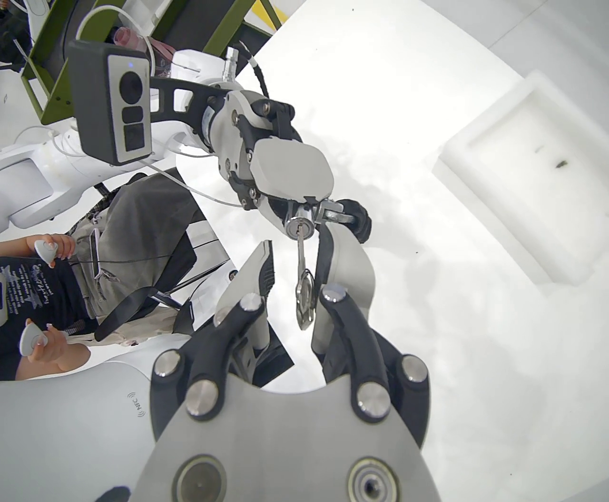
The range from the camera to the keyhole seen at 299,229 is fourteen centimetres.
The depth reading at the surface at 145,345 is forty-four centimetres.
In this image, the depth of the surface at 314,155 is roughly sixteen centimetres.
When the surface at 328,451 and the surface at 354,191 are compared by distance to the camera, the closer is the surface at 328,451.
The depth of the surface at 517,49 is seventy-three centimetres.
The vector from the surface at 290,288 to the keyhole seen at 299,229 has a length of thirty-three centimetres.
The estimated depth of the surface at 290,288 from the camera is forty-five centimetres.
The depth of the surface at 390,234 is thirty-nine centimetres.
